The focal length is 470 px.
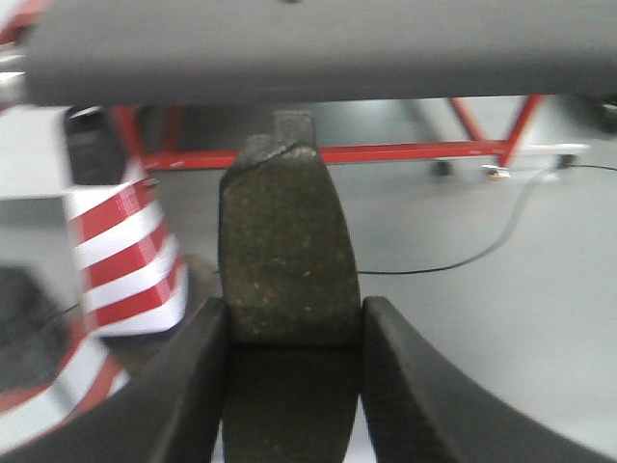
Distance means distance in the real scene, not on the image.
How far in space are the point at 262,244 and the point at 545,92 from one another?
0.817m

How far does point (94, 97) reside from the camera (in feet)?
2.550

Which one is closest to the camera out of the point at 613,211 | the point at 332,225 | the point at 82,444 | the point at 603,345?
the point at 82,444

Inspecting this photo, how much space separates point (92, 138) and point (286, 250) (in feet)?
2.873

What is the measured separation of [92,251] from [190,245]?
1.707ft

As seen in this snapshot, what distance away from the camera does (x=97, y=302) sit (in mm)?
1121

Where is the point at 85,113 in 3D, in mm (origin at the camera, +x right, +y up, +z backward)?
(-397, 183, -904)

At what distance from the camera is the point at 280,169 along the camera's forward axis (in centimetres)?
11.4

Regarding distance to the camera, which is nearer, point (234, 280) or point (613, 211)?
point (234, 280)

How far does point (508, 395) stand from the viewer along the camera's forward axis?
47.36 inches

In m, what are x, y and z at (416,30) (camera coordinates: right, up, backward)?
(0.204, 0.302, -0.802)

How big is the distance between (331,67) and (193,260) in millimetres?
863

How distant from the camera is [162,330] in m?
1.199

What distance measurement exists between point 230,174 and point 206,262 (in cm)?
135.7

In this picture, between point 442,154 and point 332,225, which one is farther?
point 442,154

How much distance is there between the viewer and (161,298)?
3.706 feet

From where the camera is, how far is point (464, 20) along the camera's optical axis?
32.52 inches

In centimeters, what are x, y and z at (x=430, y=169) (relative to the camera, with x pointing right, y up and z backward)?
(52.0, 15.9, -183.5)

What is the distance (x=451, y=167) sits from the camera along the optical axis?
1.842 m

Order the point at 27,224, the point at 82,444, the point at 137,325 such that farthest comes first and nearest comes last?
1. the point at 27,224
2. the point at 137,325
3. the point at 82,444

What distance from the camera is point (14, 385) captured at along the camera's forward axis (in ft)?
2.143

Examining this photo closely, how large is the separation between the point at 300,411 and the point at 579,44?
34.86 inches

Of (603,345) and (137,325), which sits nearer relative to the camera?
(137,325)
